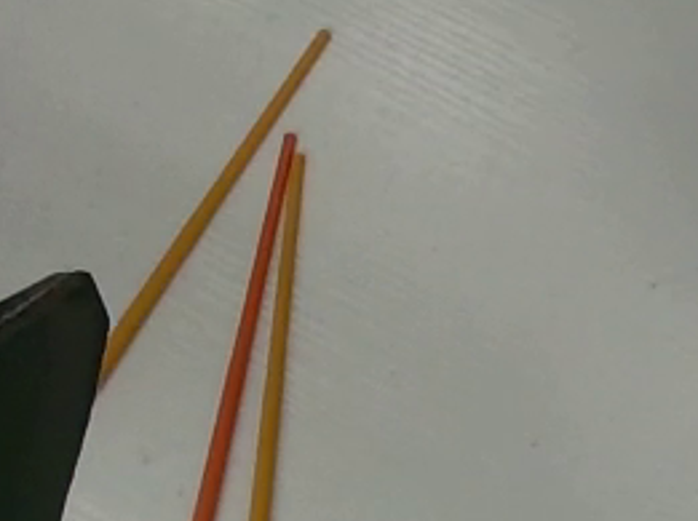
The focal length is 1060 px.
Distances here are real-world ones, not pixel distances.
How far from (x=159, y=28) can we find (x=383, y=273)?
13.1 centimetres

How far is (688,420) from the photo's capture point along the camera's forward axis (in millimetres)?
365

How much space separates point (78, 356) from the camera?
14.5 centimetres

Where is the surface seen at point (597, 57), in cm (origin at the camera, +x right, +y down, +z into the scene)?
(9.2, -7.5, 38.1)

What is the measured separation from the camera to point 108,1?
1.353 ft

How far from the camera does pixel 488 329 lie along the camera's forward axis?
1.240 feet

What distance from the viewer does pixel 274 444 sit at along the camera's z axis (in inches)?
15.15

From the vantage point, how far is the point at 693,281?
368 mm

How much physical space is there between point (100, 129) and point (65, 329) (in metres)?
0.28

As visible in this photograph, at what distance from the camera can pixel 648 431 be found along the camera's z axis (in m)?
0.37

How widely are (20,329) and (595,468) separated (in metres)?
0.28

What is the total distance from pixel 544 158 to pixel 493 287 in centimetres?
5.0

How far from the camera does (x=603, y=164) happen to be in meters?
0.38

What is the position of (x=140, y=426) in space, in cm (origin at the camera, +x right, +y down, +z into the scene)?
(-7.5, 5.9, 39.4)

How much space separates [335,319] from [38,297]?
10.08 inches

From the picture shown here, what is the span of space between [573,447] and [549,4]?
16.1 centimetres

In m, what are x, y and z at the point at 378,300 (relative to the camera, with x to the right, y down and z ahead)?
(0.011, 0.014, 0.385)

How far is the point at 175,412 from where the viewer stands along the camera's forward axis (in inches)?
15.46
